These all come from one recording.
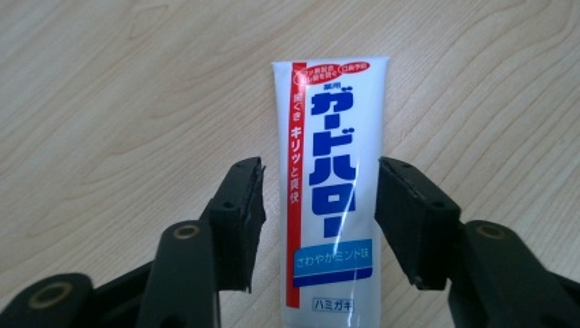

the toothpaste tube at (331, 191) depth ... 13.5 cm
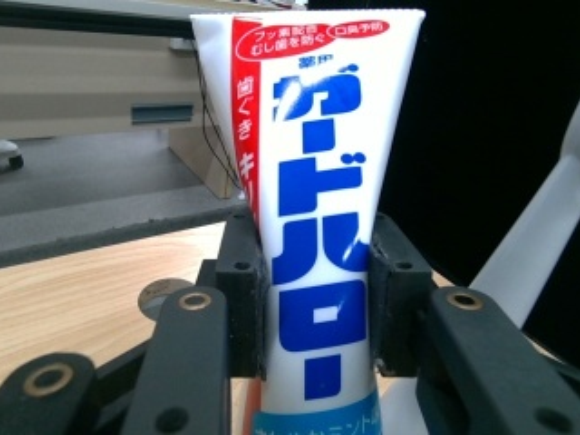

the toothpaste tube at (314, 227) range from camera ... 8.6 cm
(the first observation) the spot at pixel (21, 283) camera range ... 15.7 cm
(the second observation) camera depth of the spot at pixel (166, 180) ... 159.2 cm
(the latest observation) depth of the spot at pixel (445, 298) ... 7.3 cm
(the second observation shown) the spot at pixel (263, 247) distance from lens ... 8.7 cm
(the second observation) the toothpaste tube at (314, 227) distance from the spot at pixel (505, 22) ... 72.5 cm
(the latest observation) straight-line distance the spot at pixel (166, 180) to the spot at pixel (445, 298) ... 162.1 cm
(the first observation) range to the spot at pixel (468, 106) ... 15.5 cm
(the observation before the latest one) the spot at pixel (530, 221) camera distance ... 14.0 cm
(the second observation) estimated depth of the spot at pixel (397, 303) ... 8.0 cm
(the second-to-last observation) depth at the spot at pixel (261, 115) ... 16.4 cm
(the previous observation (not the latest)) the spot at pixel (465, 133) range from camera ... 15.2 cm
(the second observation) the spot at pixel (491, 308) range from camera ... 7.0 cm
